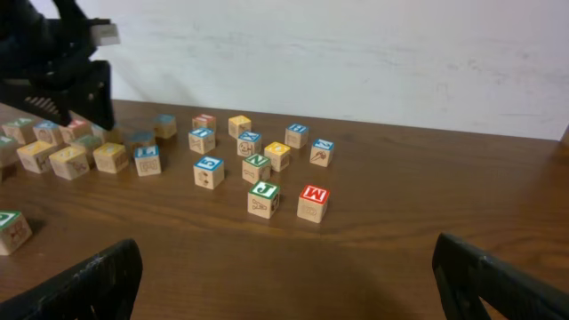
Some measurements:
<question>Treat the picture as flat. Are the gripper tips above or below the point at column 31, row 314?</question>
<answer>above</answer>
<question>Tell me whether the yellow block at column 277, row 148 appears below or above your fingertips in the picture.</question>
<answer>above</answer>
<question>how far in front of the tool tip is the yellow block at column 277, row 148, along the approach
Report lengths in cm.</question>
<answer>33.0</answer>
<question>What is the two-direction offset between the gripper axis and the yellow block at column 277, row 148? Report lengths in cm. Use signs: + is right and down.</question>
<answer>(-0.8, 9.5)</answer>
